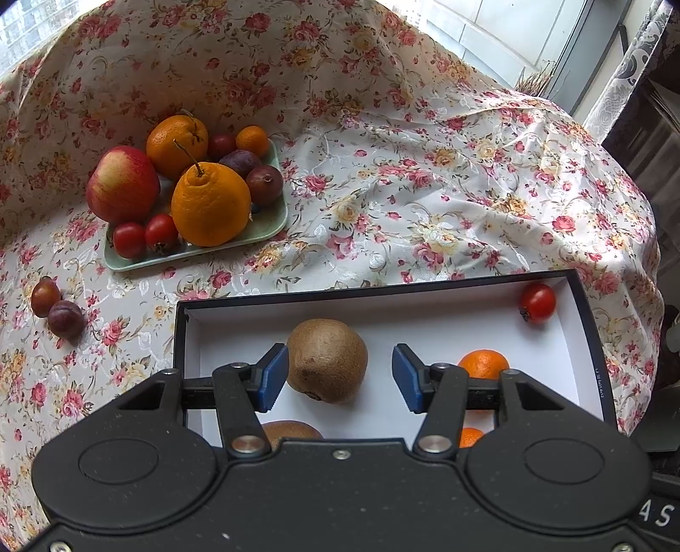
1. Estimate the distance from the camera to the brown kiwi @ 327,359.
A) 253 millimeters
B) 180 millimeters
B
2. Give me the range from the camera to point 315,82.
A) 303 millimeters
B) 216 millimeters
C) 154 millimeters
A
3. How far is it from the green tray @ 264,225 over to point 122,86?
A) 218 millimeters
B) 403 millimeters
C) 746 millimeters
A
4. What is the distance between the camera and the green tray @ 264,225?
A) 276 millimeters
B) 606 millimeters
A
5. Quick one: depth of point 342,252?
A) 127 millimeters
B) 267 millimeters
B
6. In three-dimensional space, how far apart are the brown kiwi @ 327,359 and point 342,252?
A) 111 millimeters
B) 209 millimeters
A
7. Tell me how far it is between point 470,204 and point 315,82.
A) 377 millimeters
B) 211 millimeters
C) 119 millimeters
B
